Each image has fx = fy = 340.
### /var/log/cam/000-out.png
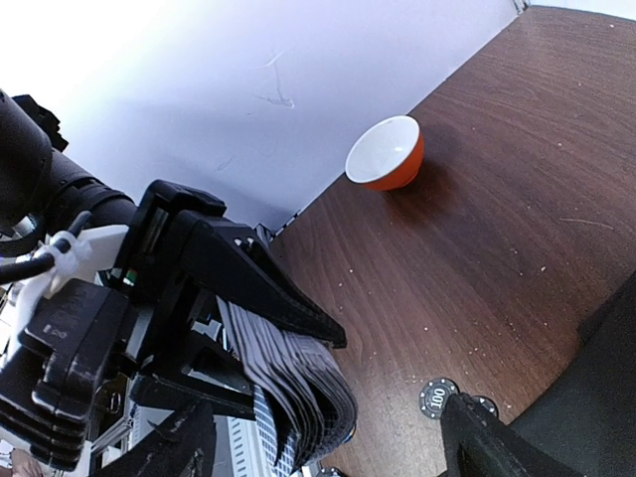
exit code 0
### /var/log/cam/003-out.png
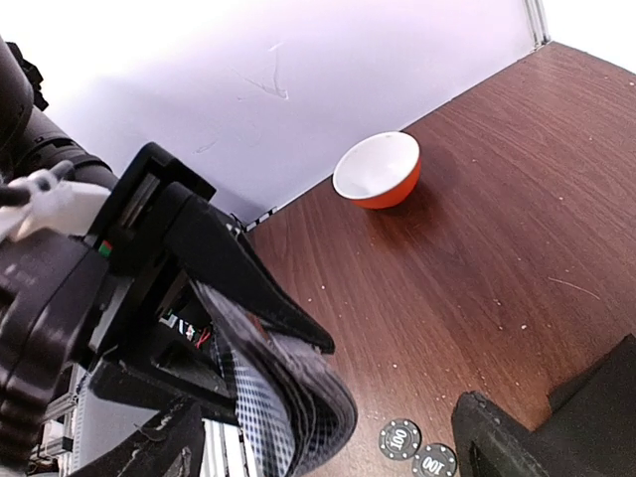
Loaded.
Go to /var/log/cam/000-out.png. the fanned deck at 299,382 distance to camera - 11 centimetres
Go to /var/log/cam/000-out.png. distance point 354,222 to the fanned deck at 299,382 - 38 centimetres
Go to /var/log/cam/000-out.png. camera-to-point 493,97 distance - 41 centimetres
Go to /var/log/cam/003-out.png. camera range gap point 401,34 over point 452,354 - 20 centimetres
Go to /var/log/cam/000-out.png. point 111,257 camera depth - 12 centimetres
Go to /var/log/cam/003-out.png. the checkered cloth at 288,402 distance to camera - 9 centimetres
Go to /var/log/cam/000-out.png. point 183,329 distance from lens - 16 centimetres
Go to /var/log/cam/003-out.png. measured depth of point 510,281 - 29 centimetres
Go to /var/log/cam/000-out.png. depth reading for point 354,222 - 48 centimetres
